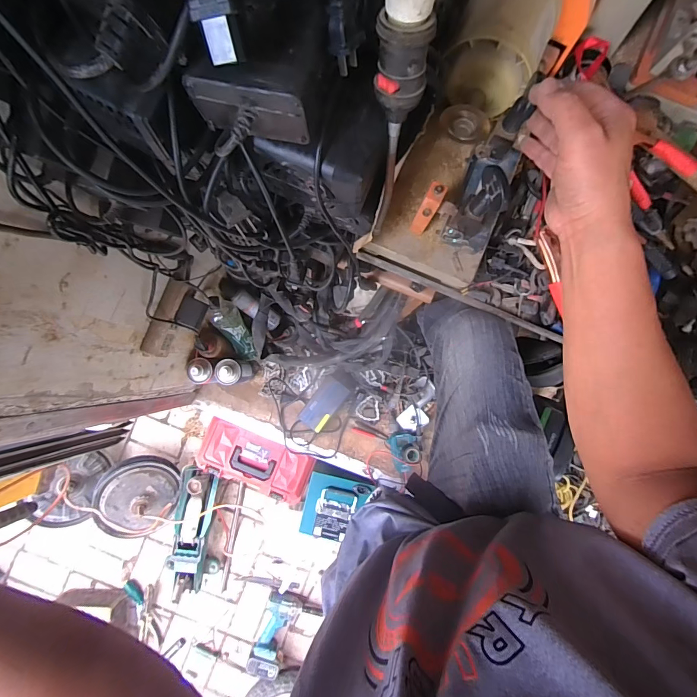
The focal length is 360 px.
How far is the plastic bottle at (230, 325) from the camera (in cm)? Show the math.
Edges: (209, 298), (257, 356)
Physical size ≈ 19.3 cm
Apparent size = √((257 - 209)² + (356 - 298)²) = 75 px
Depth = focal length · physical size / apparent size = 360 · 19.3 / 75 = 92.6 cm
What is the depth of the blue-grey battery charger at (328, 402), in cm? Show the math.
Edges: (347, 373), (307, 429)
Physical size ≈ 18.8 cm
Apparent size = √((347 - 307)² + (429 - 373)²) = 69 px
Depth = focal length · physical size / apparent size = 360 · 18.8 / 69 = 98.1 cm
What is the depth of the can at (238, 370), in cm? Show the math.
Edges: (213, 371), (258, 371)
Physical size ≈ 11.8 cm
Apparent size = 258 - 213 = 45 px
Depth = focal length · physical size / apparent size = 360 · 11.8 / 45 = 94.4 cm
